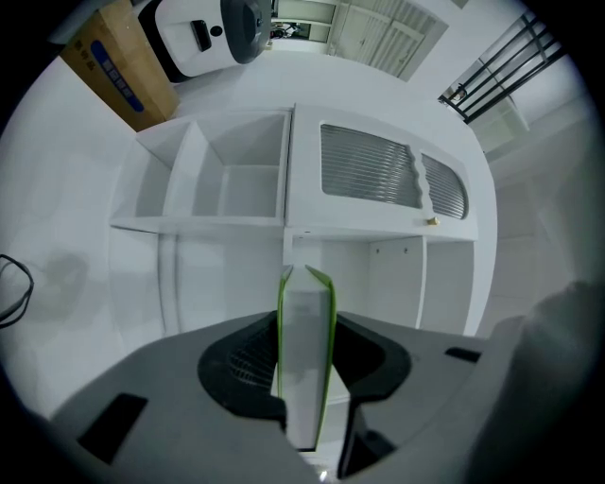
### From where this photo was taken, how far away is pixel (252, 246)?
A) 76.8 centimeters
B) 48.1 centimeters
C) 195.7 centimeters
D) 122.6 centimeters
B)

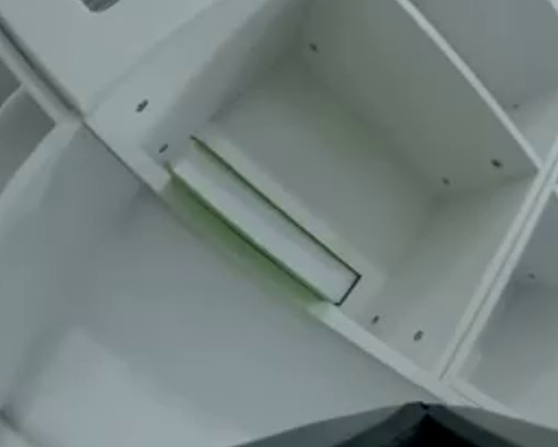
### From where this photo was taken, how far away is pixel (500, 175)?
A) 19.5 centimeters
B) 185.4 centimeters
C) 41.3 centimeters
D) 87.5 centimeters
C)

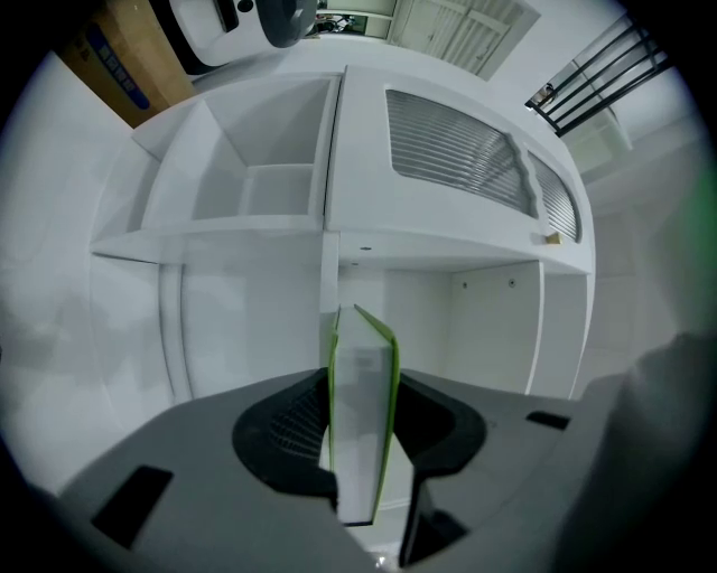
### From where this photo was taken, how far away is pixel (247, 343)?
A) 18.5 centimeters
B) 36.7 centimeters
B)

